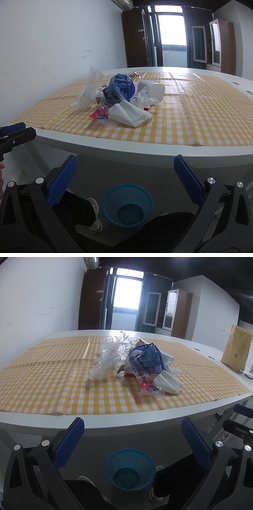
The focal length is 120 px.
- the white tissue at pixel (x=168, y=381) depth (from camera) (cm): 28.5
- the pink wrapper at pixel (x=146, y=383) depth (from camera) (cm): 25.8
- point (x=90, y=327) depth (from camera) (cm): 224.6
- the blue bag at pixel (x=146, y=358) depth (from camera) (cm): 28.2
